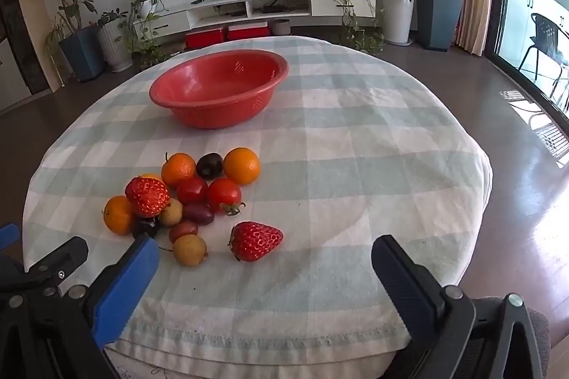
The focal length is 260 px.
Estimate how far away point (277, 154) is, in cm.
28.3
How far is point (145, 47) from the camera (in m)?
1.898
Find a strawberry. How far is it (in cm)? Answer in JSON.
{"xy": [253, 239], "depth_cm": 18.1}
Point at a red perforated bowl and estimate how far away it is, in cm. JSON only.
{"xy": [222, 88], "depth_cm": 40.7}
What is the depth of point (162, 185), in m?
0.209
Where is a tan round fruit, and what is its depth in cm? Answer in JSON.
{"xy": [189, 248], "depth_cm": 18.9}
